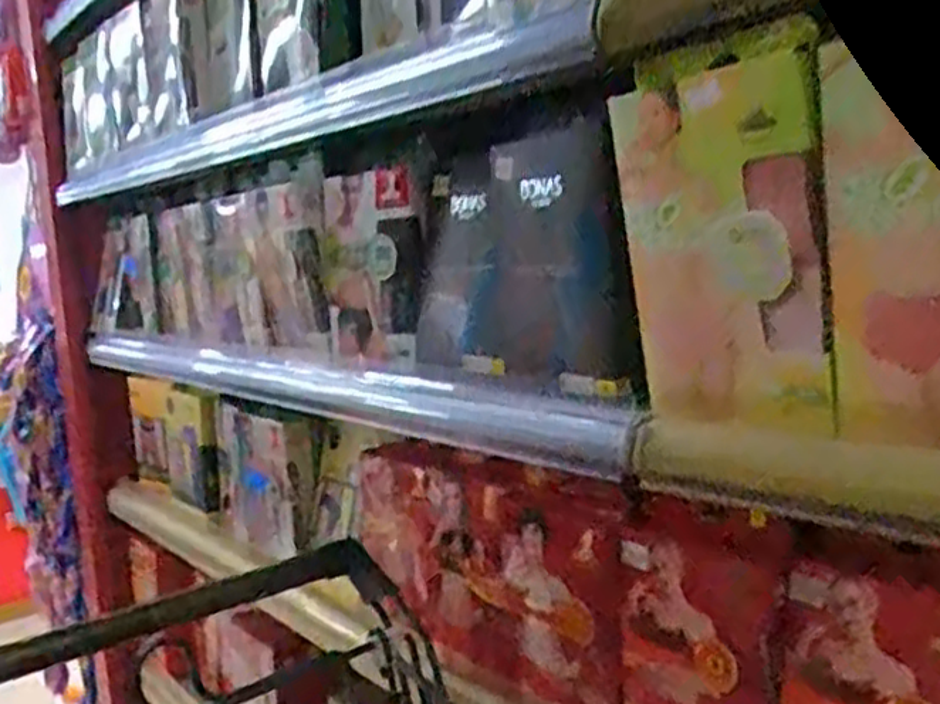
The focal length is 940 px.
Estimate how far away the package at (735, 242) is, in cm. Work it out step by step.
Opposite edges: (759, 54), (790, 431)
Real span ≈ 20.4 cm
Span in the image = √((790 − 759)² + (431 − 54)²) = 378 px
Depth = focal length × real span ÷ span in the image = 940 × 20.4 ÷ 378 = 50.7 cm
